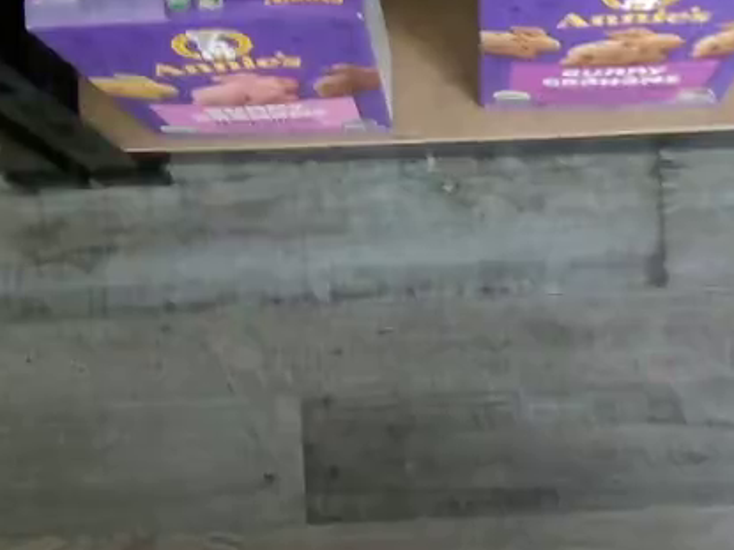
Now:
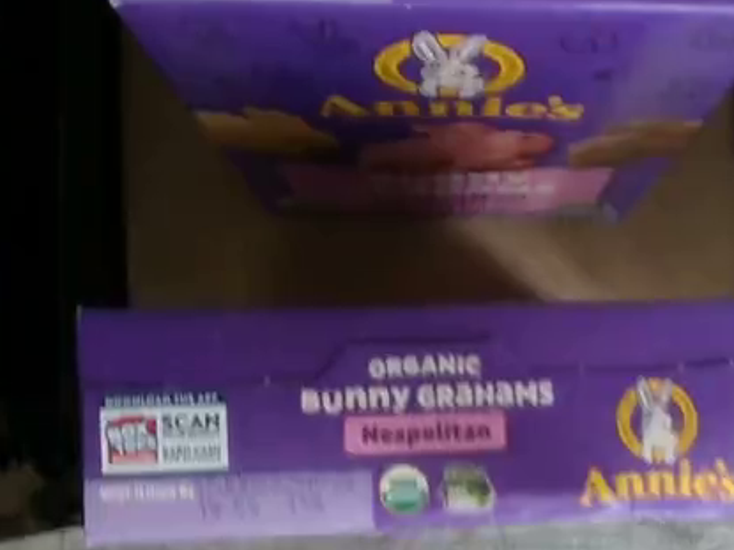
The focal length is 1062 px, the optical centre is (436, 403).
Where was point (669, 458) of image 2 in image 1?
out of view
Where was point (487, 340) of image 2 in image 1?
out of view
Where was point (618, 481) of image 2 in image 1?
out of view
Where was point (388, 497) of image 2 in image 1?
[175, 3]
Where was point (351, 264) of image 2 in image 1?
out of view
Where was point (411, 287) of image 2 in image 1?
hidden
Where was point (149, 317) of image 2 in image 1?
out of view
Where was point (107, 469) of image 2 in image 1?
out of view
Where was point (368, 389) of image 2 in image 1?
out of view
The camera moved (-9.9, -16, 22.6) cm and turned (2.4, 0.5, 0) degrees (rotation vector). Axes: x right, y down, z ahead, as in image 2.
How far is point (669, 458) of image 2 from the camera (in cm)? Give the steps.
In image 1: out of view, so can't triangulate
Estimated depth ≈ 20.7 cm
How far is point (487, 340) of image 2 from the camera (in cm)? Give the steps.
In image 1: out of view, so can't triangulate
Estimated depth ≈ 20.8 cm
